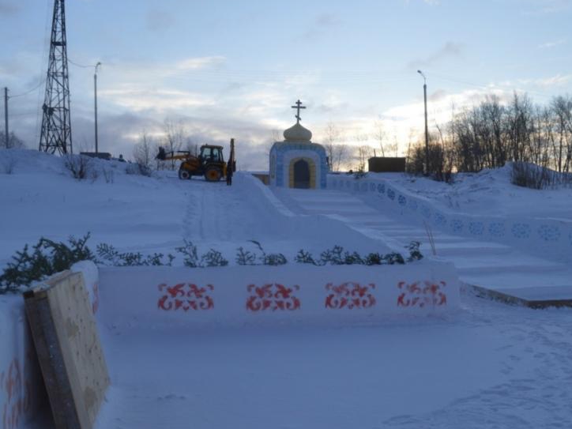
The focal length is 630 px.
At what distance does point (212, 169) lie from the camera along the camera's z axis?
29400 millimetres

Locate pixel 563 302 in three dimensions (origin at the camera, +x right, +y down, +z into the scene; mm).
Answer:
(4091, 1302, 9151)

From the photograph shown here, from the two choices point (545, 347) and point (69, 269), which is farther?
point (545, 347)

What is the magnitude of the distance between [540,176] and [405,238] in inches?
521

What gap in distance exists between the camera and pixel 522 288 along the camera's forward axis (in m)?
9.77

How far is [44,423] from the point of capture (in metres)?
4.10

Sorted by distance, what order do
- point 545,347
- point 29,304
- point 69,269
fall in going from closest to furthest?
1. point 29,304
2. point 69,269
3. point 545,347

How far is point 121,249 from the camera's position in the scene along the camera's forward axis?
1254 centimetres

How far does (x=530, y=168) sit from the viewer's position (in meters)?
26.4

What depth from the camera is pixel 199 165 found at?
98.0ft

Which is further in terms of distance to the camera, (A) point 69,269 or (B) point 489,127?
(B) point 489,127

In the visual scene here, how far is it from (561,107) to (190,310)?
53049mm

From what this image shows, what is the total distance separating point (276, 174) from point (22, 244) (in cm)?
1323

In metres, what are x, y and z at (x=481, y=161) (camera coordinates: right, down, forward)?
(16.15, -4.37, 51.82)

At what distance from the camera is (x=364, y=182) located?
21944 millimetres

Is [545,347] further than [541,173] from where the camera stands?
No

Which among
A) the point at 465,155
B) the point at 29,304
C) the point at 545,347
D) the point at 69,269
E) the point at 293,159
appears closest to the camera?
the point at 29,304

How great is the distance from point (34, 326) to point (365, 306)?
16.3ft

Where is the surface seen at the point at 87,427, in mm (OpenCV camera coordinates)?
(-1254, 1348, 3986)

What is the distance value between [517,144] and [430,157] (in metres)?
9.27

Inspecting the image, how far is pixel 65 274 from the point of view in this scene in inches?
189

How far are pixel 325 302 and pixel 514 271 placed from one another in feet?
16.6

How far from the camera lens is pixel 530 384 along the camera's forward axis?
551 centimetres
